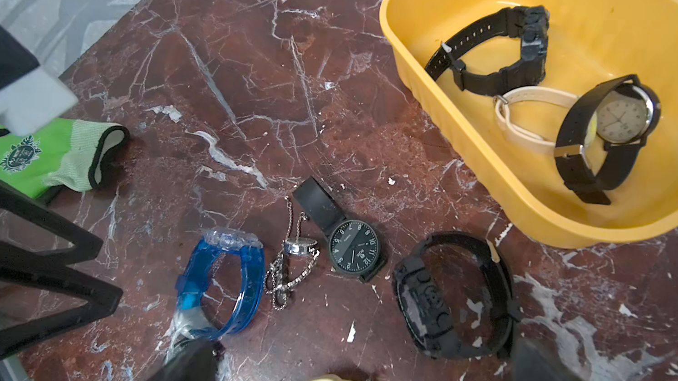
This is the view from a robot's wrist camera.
Between saying the yellow storage box @ 623,25 is on the photo's right and saying it is on the photo's left, which is accurate, the first or the second?
the first
If the centre marker had to be moved to sit on the chunky black watch @ 520,75, should the marker go right or left?
right
